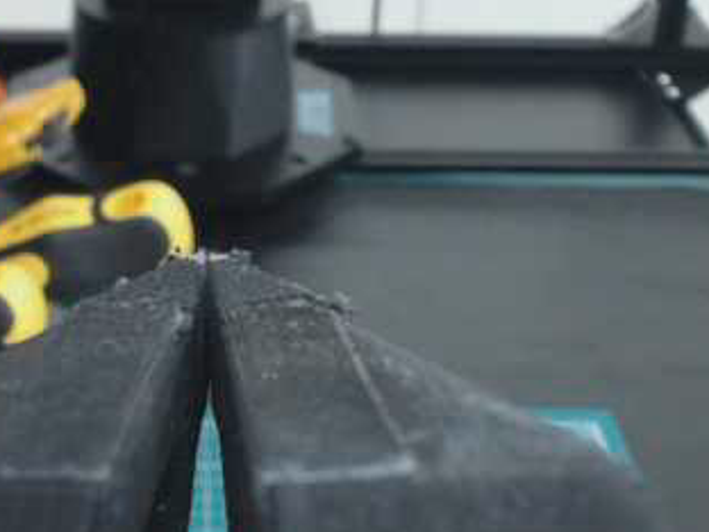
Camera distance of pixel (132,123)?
36 in

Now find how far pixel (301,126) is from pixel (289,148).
2 in

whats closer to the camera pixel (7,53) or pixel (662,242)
Pixel (662,242)

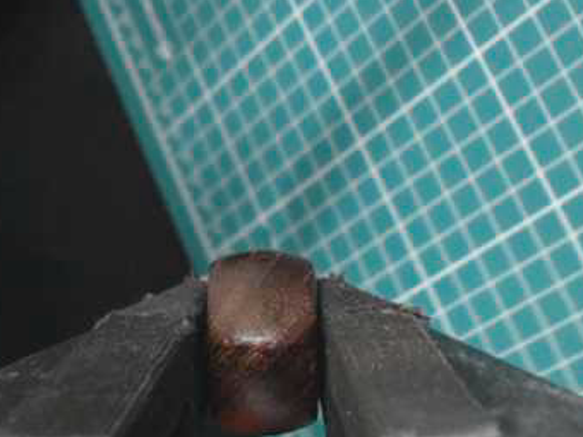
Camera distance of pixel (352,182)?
14 in

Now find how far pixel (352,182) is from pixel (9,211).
7 in

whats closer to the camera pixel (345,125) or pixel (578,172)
Pixel (578,172)

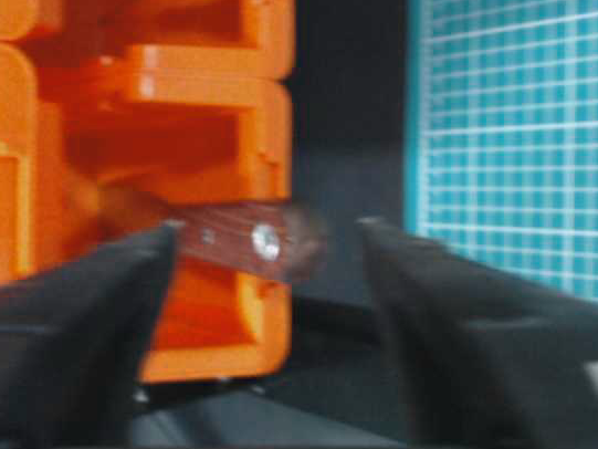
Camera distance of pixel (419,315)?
5 in

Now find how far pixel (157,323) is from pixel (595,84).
10 in

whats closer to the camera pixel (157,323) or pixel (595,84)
Pixel (157,323)

